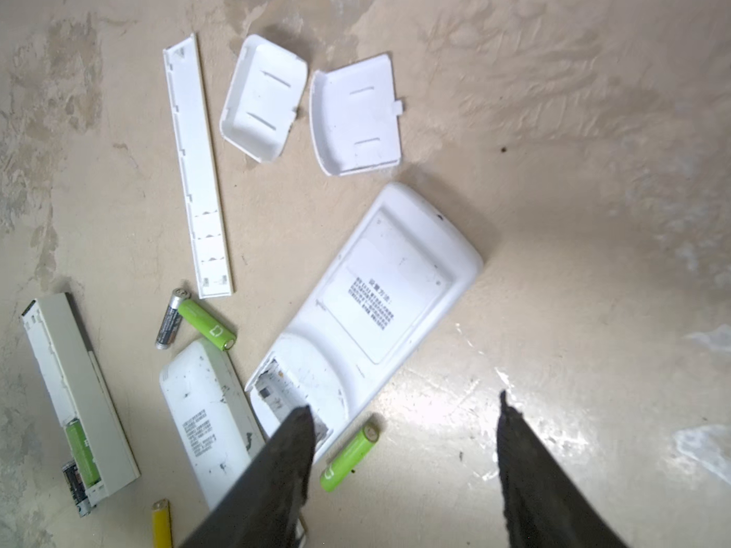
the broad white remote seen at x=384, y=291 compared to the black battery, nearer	the broad white remote
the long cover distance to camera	22.1 centimeters
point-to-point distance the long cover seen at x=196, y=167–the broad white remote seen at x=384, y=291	15.1 centimeters
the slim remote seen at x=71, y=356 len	14.9 centimeters
